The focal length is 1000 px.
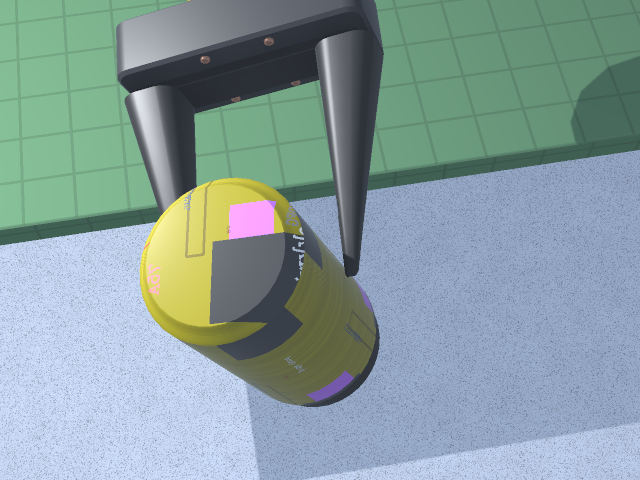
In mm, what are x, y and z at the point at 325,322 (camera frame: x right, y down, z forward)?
(2, 35, 426)

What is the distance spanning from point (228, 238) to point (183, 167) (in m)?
0.10

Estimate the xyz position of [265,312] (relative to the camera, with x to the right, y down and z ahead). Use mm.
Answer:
(-21, 28, 387)

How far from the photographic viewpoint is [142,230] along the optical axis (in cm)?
167.7

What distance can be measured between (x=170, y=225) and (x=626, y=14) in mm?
692

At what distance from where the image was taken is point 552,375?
155.1 centimetres

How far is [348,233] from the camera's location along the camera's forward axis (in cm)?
45.6

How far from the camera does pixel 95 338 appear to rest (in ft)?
5.20

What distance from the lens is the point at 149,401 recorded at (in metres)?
1.54

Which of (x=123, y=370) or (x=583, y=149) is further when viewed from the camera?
(x=123, y=370)

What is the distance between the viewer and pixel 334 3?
47.8 centimetres

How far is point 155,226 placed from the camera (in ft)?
1.37

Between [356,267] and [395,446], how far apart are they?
1.09m

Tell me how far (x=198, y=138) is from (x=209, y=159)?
25mm

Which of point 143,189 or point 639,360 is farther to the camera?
point 639,360

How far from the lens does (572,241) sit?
5.450 ft

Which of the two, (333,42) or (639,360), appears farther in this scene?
(639,360)
